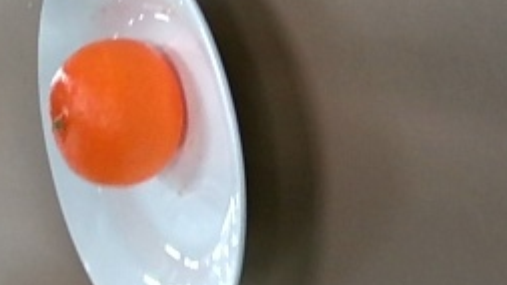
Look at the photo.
Query: If I'm looking through this camera, how far away is the orange? Measure in cm. A rough figure will do.
Result: Somewhere near 37 cm.
Query: Width across the orange, please. Measure in cm. A rough figure will do.
Result: Somewhere near 7 cm.
Query: Guess how far the plate is from the lens. Measure in cm. A rough figure will do.
Result: The depth is 43 cm.
